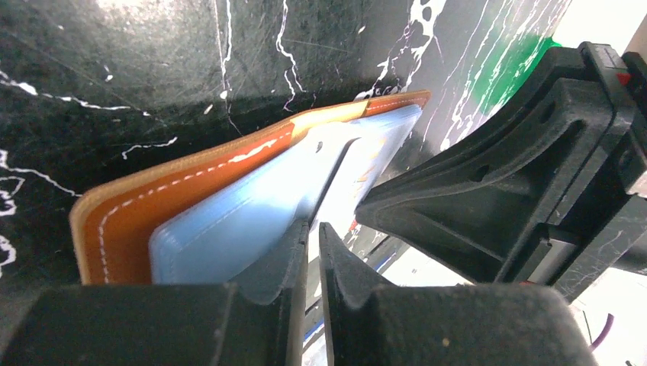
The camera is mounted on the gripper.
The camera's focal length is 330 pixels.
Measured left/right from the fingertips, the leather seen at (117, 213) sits 3.8cm left.
